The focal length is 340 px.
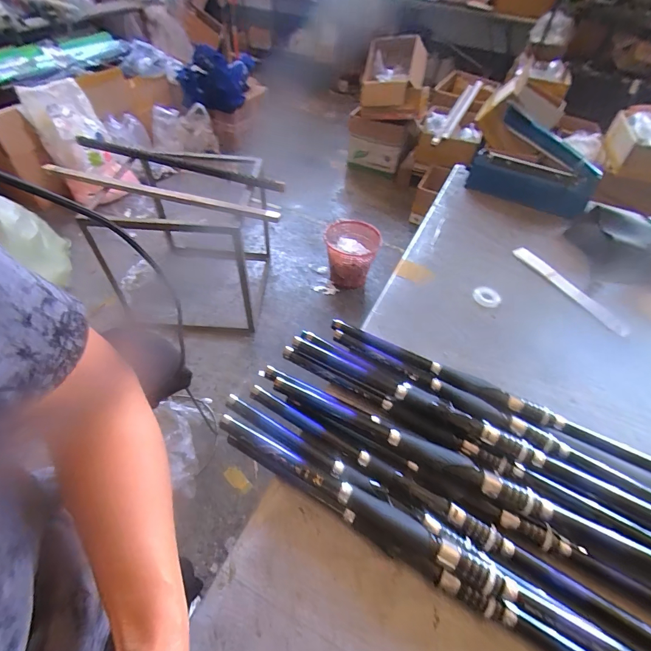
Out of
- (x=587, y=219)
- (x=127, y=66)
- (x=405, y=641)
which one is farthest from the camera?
(x=127, y=66)

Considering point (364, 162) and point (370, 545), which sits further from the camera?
point (364, 162)

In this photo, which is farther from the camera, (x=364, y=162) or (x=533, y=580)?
(x=364, y=162)

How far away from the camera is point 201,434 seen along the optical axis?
1.246 m

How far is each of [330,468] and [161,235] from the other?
1760 mm

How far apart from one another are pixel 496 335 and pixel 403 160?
6.711 feet

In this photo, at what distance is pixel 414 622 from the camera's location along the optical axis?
13.58 inches

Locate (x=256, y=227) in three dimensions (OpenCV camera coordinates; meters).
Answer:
(-0.402, -0.574, 2.024)

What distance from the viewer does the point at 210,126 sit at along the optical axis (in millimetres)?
2347

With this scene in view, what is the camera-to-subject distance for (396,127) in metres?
2.184

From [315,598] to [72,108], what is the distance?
2.333 metres

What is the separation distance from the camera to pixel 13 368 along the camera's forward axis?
0.578 feet

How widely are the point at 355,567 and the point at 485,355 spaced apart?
37.5 centimetres

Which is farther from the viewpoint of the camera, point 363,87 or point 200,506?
point 363,87

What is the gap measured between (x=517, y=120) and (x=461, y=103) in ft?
5.443

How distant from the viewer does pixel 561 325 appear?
2.085 feet

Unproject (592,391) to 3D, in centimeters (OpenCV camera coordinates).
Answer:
(42.0, 10.4, 53.6)

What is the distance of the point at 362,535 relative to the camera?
1.269 ft

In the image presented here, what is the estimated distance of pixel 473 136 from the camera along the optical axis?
2116mm

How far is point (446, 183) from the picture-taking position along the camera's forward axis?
0.909 meters

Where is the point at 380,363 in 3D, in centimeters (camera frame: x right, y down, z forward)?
(8.6, 5.8, 53.0)

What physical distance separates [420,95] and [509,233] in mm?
1729

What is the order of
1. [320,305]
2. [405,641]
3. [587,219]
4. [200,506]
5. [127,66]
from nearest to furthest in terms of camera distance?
[405,641]
[587,219]
[200,506]
[320,305]
[127,66]
